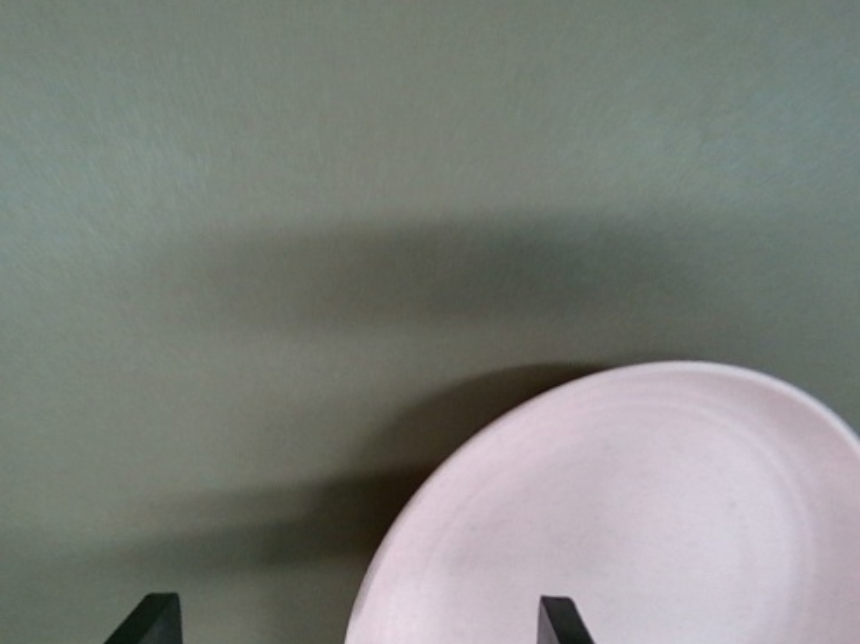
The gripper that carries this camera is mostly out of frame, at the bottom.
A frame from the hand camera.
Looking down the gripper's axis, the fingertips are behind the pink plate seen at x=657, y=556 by 3 in.
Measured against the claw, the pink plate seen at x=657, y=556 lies right.
